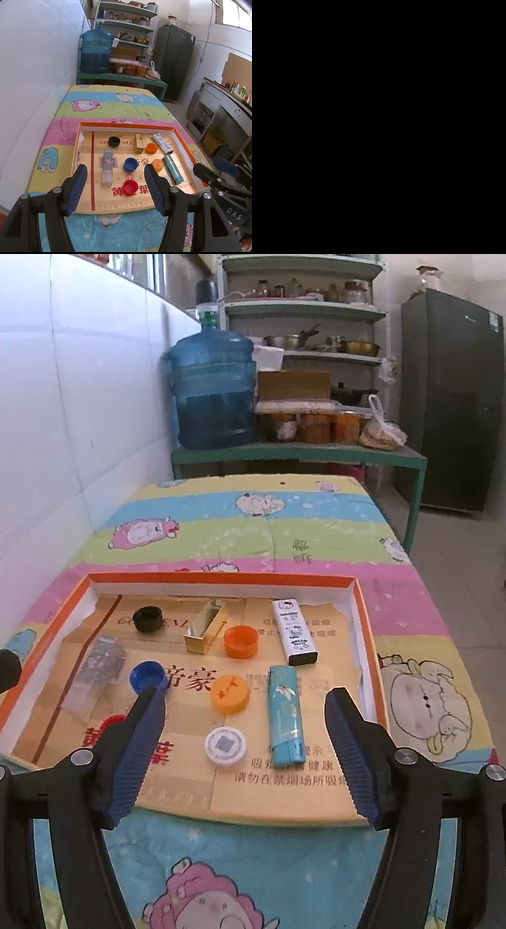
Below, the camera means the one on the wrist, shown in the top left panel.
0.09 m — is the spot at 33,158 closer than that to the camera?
no

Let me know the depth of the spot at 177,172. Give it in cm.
roughly 25.1 cm

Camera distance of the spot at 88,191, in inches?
roughly 7.5 in

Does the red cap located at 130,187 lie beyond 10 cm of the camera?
yes

